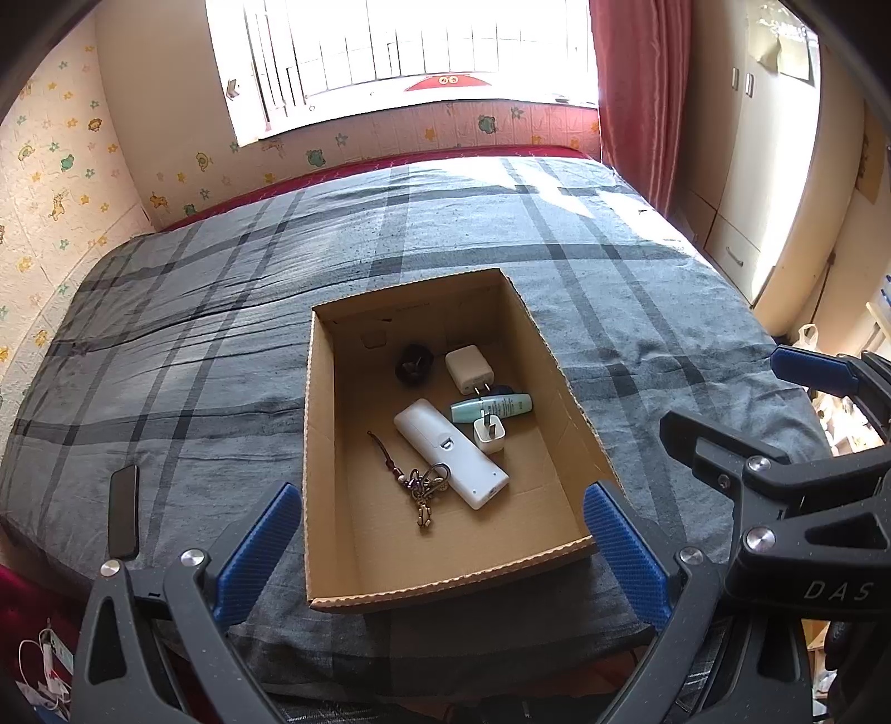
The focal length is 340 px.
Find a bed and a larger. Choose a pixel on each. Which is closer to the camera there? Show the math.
Bed: pixel (502, 234), depth ≈ 61.3 cm
Larger: pixel (468, 367), depth ≈ 38.8 cm
Compare the depths: 38.8 < 61.3
Closer to the camera: larger
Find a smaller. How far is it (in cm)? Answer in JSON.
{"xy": [489, 433], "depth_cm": 32.9}
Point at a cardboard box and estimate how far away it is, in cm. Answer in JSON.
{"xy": [308, 446], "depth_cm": 24.6}
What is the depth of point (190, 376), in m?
0.47
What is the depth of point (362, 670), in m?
0.22
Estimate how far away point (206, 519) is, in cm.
31.4
